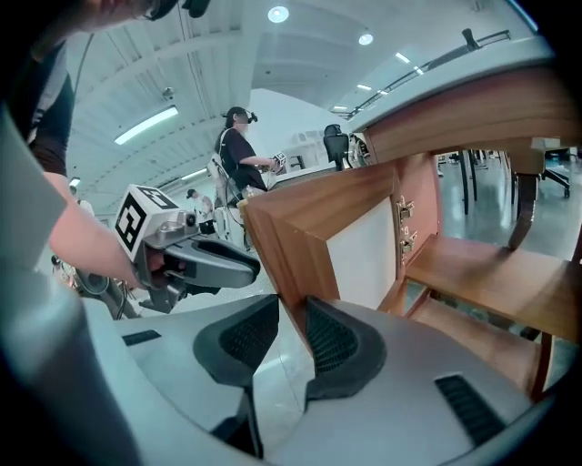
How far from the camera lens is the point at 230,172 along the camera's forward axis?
0.892 meters

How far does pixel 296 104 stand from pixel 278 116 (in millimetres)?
837

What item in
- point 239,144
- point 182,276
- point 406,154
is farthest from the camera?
point 239,144

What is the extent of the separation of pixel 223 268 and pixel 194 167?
5714 mm

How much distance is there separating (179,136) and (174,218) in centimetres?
385.1

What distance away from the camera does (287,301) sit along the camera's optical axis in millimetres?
105

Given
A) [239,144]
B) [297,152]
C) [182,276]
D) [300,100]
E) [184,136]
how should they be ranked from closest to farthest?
[182,276] < [239,144] < [297,152] < [184,136] < [300,100]

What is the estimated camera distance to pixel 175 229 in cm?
13.6

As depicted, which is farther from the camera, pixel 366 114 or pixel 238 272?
pixel 366 114

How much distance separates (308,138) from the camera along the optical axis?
3.469 m

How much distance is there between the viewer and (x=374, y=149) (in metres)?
0.223

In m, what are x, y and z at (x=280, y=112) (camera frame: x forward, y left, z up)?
(3.134, 0.348, 3.218)

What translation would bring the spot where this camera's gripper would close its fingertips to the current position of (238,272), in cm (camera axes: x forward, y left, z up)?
(2.6, 4.9, 0.8)

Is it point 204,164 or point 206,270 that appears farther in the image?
point 204,164

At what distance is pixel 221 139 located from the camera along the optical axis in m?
0.901

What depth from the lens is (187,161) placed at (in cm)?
363.3

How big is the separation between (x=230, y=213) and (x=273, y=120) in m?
3.444

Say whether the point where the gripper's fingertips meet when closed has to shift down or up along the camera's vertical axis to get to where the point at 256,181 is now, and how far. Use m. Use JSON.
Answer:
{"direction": "up", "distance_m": 0.406}

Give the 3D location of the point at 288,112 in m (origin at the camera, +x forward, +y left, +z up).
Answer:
(3.227, 0.125, 3.306)

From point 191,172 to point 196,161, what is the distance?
67.5 cm

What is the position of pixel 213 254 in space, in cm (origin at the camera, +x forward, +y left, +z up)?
(14.1, 9.0, -2.9)

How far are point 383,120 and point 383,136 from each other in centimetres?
2.7

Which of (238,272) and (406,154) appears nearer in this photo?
(238,272)

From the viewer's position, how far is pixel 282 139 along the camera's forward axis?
3.229 meters

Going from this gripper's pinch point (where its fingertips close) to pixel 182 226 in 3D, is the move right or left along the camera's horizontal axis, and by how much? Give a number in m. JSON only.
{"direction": "left", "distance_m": 0.136}

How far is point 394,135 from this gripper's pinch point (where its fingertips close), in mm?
278

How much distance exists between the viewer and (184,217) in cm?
15.5
